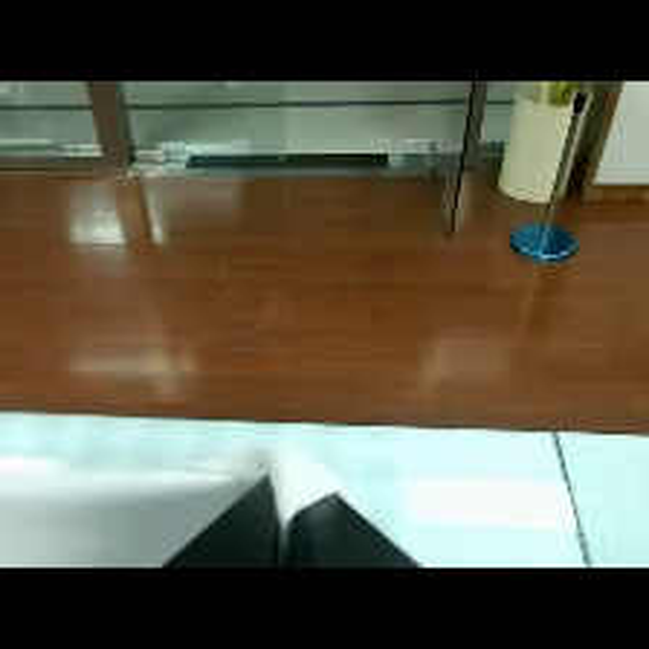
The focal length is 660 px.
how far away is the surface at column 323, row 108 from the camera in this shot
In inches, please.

54.1

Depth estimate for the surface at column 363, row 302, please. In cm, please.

110.0

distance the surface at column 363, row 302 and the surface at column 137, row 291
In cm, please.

38.8

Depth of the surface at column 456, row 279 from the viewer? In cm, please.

113.5

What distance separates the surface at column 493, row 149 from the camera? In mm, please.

1399

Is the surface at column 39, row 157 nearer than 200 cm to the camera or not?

yes

